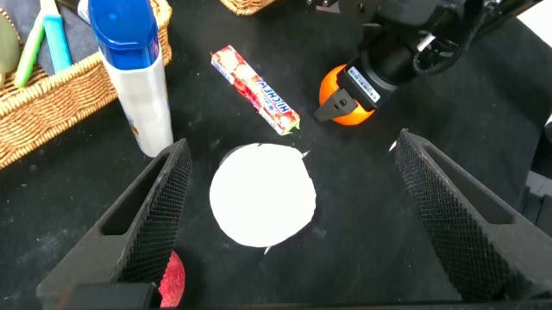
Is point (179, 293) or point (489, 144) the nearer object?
point (179, 293)

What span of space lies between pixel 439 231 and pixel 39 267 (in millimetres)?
292

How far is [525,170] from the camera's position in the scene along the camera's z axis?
42.5 cm

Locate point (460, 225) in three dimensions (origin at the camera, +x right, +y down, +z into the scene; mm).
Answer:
(56, 21, 82)

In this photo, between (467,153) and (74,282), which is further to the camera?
(467,153)

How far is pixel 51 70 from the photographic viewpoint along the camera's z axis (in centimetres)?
26.5

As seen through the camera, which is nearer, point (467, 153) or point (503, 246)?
point (503, 246)

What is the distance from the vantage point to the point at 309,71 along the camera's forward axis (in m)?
0.38

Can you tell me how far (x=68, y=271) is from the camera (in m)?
0.07

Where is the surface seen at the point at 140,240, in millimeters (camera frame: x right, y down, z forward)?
(-36, 24, 76)

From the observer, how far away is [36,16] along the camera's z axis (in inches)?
10.75

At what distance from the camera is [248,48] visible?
36.7 centimetres

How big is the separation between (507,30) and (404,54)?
1.611 ft

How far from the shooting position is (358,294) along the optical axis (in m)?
0.29

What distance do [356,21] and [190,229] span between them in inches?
15.58

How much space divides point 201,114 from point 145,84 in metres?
0.14

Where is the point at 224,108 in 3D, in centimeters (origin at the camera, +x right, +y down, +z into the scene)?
(-5.4, -5.3, 32.6)

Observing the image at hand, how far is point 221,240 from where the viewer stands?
0.27 meters

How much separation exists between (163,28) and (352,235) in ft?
0.98

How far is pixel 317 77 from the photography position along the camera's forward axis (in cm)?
38.0

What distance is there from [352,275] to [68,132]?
0.32 meters

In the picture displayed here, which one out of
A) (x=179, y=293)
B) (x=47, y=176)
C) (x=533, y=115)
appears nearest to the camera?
(x=179, y=293)

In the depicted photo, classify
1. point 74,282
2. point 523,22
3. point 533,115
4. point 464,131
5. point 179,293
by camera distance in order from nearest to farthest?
point 74,282 < point 179,293 < point 464,131 < point 533,115 < point 523,22
